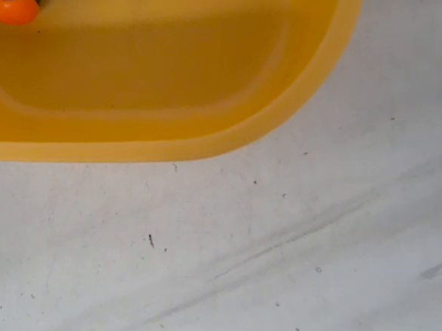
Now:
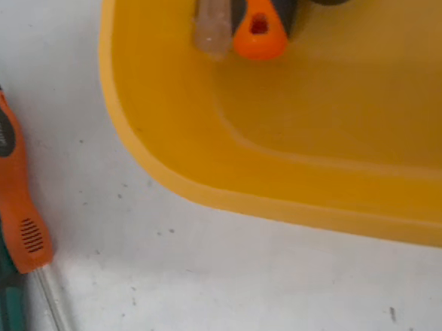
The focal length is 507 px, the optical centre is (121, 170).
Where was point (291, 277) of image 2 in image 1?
[68, 224]
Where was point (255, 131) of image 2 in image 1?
[23, 93]
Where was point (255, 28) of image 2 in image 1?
out of view
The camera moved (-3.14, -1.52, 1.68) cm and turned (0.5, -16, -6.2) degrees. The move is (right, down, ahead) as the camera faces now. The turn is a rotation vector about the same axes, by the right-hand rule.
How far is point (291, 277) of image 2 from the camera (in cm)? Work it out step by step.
In image 1: (68, 224)
Lens distortion: small, but non-square pixels can throw off triangulation
Depth ≈ 20.2 cm
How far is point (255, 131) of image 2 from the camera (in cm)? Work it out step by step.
In image 1: (23, 93)
Lens distortion: small, but non-square pixels can throw off triangulation
Depth ≈ 20.7 cm
